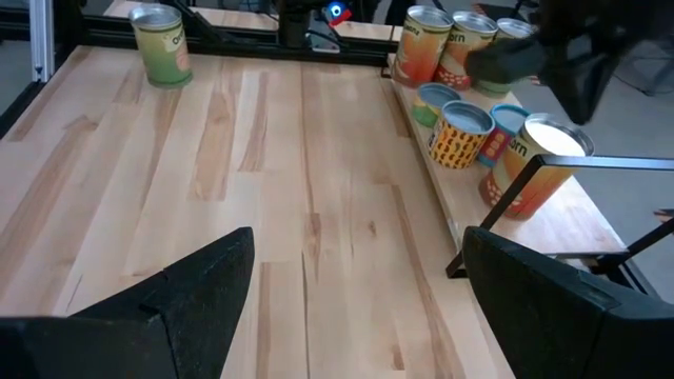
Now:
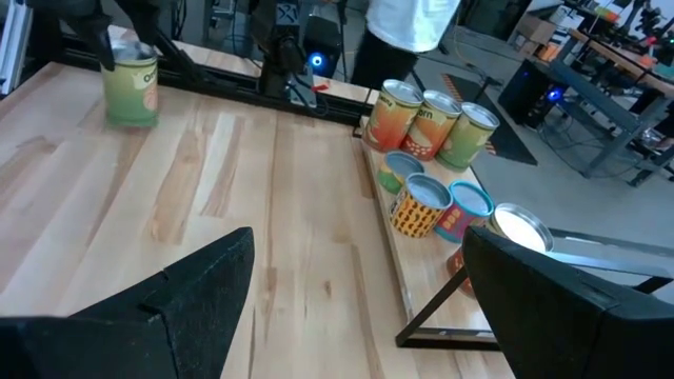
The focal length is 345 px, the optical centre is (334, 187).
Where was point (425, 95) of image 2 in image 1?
[455, 17]
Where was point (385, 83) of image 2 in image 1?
[410, 11]
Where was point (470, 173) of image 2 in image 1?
[511, 96]
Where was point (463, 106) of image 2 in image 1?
[499, 23]
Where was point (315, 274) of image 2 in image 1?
[358, 215]
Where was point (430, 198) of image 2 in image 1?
[470, 124]
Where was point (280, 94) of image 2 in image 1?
[301, 43]
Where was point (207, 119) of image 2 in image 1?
[232, 79]
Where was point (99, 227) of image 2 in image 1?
[148, 192]
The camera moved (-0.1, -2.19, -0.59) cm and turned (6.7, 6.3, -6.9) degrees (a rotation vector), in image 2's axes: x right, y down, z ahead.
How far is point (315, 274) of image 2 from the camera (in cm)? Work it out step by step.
Match in image 1: (358, 215)
Lens distortion: small
With the camera's turn undone = (358, 215) rotated by (-6.7, -6.3, 6.9) degrees = (314, 257)
Parallax in y = 257 − 274 = -17 px
Pixels from centre = 257 − 187 = 70 px
Depth = (focal length × move down − pixels from centre × move ahead) / parallax = (345 × (-2.19) − 70 × (-0.59)) / (-17) = (-755.55 − (-41.3)) / (-17) = -714.25 / (-17) = 42.0 cm
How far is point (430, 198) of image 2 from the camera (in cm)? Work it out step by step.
Match in image 1: (470, 124)
Lens distortion: small
With the camera's turn undone = (470, 124) rotated by (-6.7, -6.3, 6.9) degrees = (430, 180)
Parallax in y = 180 − 198 = -18 px
Pixels from centre = 180 − 187 = -7 px
Depth = (focal length × move down − pixels from centre × move ahead) / parallax = (345 × (-2.19) − (-7) × (-0.59)) / (-18) = (-755.55 − 4.13) / (-18) = -759.68 / (-18) = 42.2 cm
